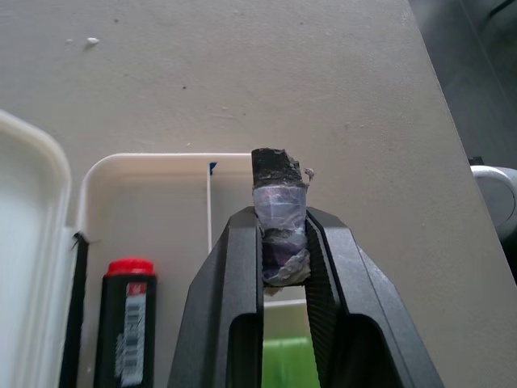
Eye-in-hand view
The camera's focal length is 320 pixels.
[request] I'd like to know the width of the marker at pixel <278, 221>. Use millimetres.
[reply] 13 millimetres.
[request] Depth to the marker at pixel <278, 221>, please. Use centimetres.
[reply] 8.7 centimetres.
